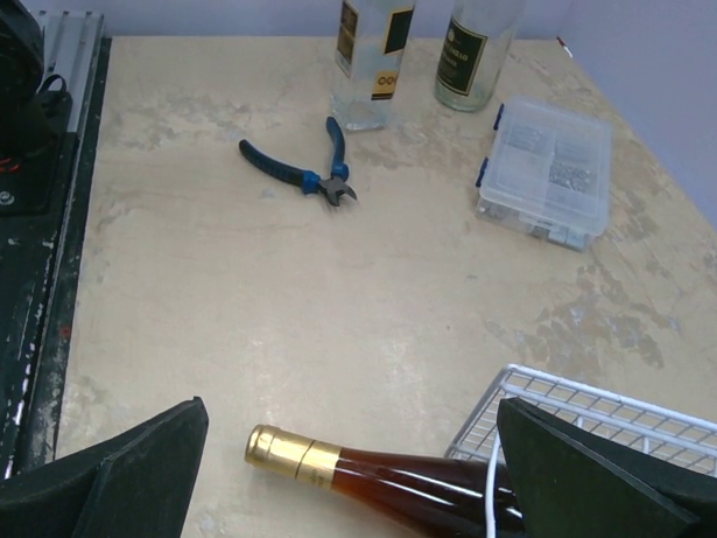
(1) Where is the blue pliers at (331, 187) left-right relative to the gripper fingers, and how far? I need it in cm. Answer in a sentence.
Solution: To be in line with the blue pliers at (331, 187), the fingertips should slide 2.3 cm to the left.
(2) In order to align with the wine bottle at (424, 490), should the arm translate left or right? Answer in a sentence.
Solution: The wine bottle at (424, 490) lies to the gripper's right.
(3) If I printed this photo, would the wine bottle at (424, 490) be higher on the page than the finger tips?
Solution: No.
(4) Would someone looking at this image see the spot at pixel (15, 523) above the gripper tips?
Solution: No.
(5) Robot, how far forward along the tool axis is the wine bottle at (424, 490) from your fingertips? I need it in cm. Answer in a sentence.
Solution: Depth-wise, along the approach, the wine bottle at (424, 490) lies in front of the fingers by 6.6 cm.
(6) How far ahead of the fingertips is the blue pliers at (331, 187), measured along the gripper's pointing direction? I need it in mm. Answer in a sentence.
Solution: Counting only the direction the gripper points, the blue pliers at (331, 187) is ahead of the jaw tips by 389 mm.
